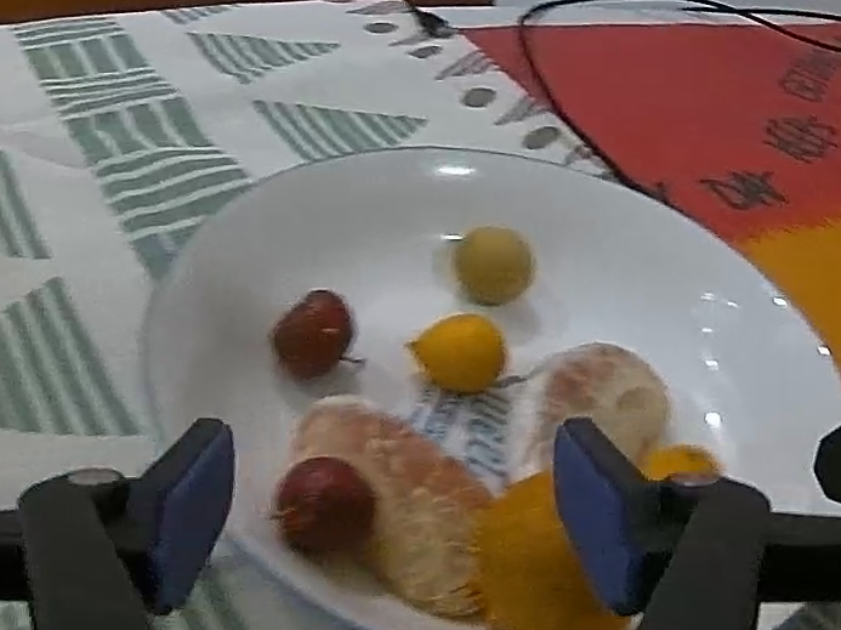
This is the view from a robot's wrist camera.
width of the yellow fruit at (465,352) less than 10 mm? -> No.
To put the white plate at (626,270) where the yellow fruit at (465,352) is, should it go right or left in the photo? -> left
